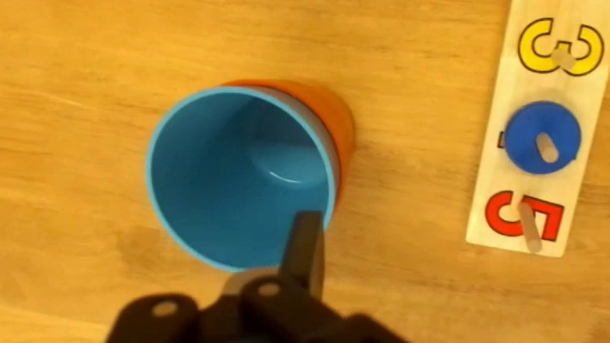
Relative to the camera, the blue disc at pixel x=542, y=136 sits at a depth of 275 millimeters.
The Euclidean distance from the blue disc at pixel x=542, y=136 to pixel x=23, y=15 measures 306 millimeters.
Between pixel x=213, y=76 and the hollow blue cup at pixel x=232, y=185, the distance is 72 millimeters.
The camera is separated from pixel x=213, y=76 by 340 millimeters.
